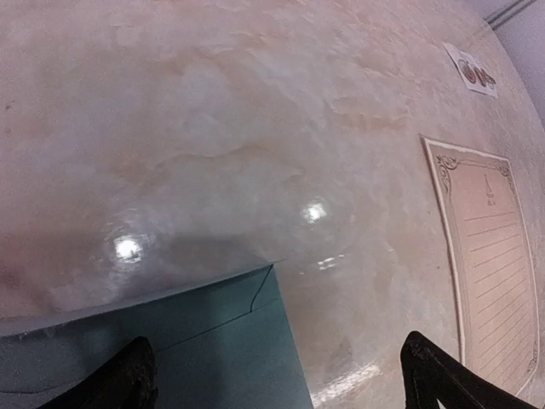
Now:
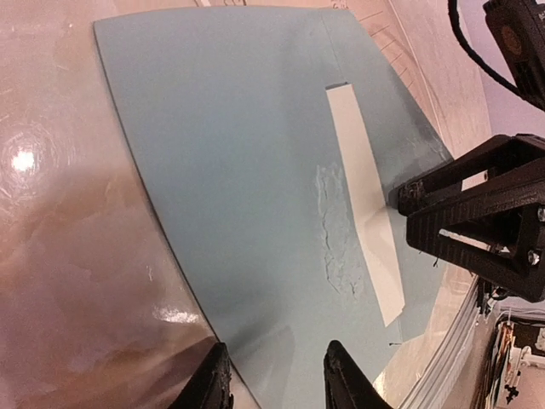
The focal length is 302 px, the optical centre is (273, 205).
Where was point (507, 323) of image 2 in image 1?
out of view
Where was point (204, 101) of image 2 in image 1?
[433, 301]
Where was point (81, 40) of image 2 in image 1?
[384, 277]
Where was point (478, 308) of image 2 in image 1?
out of view
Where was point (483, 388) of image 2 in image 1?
out of view
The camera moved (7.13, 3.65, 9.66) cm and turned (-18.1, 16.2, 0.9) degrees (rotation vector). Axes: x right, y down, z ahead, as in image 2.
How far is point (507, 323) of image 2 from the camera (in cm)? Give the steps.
Match in image 1: out of view, so can't triangulate
Depth ≈ 58.7 cm
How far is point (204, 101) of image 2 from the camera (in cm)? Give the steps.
Match in image 1: (433, 301)
Lens distortion: too large to triangulate
Depth ≈ 9.6 cm
